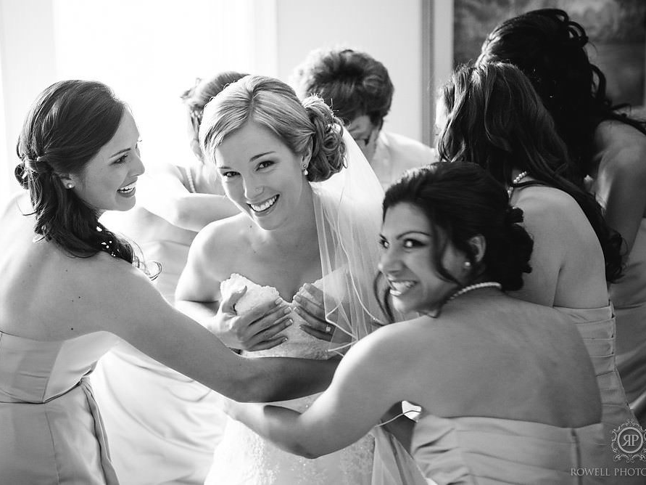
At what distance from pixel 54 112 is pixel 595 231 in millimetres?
1549

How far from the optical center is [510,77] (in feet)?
6.77

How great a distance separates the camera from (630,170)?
261 cm

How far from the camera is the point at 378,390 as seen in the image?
1592 mm

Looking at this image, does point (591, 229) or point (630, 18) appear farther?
point (630, 18)

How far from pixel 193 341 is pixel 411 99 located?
3.17 meters

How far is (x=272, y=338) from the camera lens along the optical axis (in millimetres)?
2224

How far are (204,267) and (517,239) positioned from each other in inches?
45.0

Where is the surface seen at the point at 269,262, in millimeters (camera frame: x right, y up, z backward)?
(-175, -65, -2424)

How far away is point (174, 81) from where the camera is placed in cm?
410

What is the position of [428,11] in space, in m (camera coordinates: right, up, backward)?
(0.67, 1.46, -4.68)

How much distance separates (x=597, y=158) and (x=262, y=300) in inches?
52.2

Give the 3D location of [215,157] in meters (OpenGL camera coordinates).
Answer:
(-0.32, 0.25, -2.22)

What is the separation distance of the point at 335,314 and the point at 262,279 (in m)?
0.32

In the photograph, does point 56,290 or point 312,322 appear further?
point 312,322

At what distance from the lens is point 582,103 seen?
263cm

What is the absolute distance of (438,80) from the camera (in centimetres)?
475

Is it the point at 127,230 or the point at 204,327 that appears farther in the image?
the point at 127,230

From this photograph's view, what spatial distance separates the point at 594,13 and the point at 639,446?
374 centimetres

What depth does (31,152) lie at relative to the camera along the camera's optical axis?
194 centimetres

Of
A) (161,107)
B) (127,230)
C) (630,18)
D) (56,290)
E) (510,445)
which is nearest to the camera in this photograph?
(510,445)

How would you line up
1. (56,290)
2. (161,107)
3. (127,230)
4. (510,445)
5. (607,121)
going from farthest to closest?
(161,107) > (127,230) > (607,121) > (56,290) > (510,445)

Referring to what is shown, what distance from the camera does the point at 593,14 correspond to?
16.1 feet
